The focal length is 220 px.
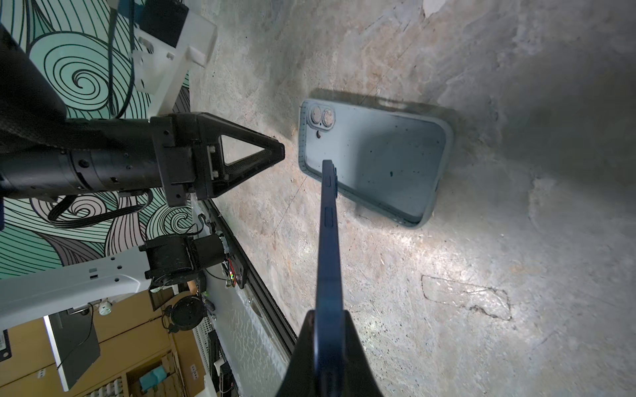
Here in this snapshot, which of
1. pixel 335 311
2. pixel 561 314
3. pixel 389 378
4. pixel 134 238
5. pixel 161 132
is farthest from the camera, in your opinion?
pixel 134 238

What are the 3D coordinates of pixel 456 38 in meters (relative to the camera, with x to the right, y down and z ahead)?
(0.076, -0.086, 0.131)

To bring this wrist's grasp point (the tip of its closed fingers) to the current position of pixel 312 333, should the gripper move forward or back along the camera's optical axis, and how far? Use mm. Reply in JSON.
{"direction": "back", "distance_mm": 24}

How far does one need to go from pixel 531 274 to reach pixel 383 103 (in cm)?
13.7

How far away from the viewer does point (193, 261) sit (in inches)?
17.48

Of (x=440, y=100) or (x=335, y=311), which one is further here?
(x=440, y=100)

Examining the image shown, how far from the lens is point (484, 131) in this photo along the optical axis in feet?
0.422

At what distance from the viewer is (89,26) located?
0.434 meters

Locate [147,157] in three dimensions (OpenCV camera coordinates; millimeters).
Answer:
(-142, -28, 176)

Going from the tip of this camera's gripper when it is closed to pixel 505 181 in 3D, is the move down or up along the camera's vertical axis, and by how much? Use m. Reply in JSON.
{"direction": "up", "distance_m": 0.058}

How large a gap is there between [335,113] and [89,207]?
2.371 ft

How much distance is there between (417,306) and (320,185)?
13.9 cm

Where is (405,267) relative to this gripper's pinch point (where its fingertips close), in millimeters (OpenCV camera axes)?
(65, 4, 88)

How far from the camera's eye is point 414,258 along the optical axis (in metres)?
0.175

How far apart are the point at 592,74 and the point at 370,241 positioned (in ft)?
0.522

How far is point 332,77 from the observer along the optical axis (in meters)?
0.205

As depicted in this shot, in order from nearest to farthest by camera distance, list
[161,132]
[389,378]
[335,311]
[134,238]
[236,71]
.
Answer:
[335,311] → [161,132] → [389,378] → [236,71] → [134,238]

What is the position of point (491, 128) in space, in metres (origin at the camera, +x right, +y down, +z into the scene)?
(0.092, -0.036, 0.126)

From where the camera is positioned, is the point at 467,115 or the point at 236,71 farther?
the point at 236,71

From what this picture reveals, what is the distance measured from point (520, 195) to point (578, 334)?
0.235ft

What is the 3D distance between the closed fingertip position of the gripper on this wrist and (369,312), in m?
0.146

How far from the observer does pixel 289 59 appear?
0.804ft

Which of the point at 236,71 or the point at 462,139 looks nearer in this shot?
the point at 462,139

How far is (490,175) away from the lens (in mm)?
130

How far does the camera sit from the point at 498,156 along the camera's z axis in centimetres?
12.6

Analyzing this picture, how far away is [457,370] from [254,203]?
322 mm

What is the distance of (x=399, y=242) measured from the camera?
0.183m
